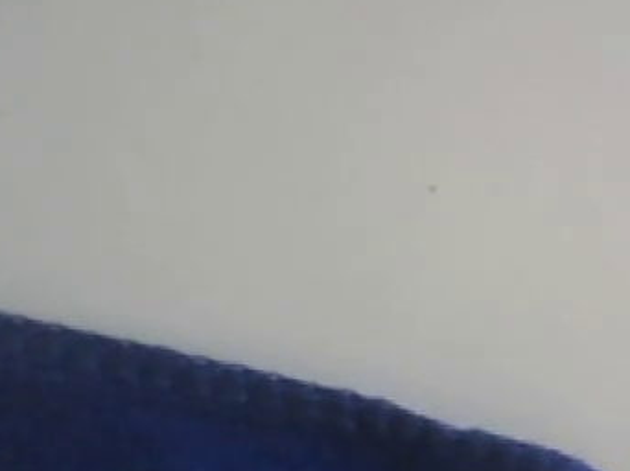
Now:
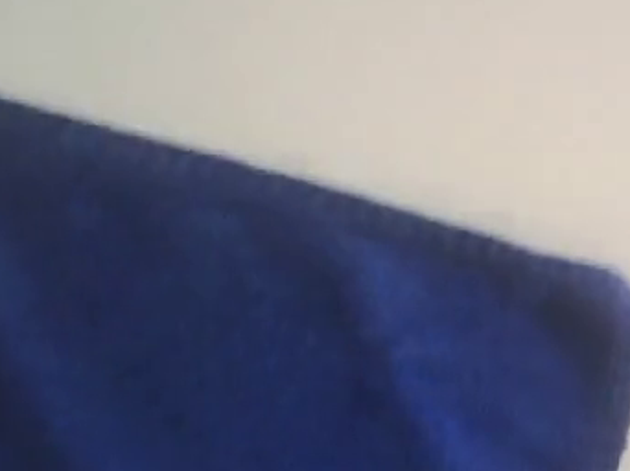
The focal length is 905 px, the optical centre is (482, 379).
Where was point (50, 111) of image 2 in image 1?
out of view
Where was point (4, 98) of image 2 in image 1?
out of view
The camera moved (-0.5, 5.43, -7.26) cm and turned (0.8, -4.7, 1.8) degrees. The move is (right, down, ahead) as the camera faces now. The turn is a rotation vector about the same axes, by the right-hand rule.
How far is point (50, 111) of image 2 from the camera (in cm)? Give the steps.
In image 1: out of view, so can't triangulate
Depth by eye ≈ 19.4 cm
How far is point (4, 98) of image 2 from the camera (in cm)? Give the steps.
In image 1: out of view, so can't triangulate
Depth by eye ≈ 19.4 cm
